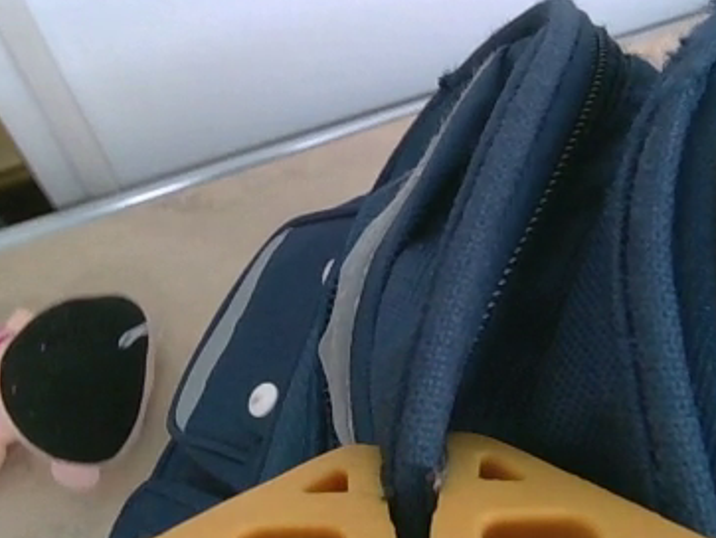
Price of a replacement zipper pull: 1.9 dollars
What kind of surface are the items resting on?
They are resting on a plain, light tan surface.

What's the range from the camera to the spot at [442, 62], in centimeters?
Roughly 76.3cm.

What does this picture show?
A yellow gripper is holding part of a dark blue fabric bag with a zipper and grey strips, with a black and pink item lying nearby.

Depth to the point at [34, 384], please. [centimeters]
Approximately 50.0cm.

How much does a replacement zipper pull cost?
A replacement zipper pull costs 1.9 dollars.

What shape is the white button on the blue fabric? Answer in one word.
Round

Guess how far the spot at [44, 121] is from the lens. [centimeters]
It's 68.2cm away.

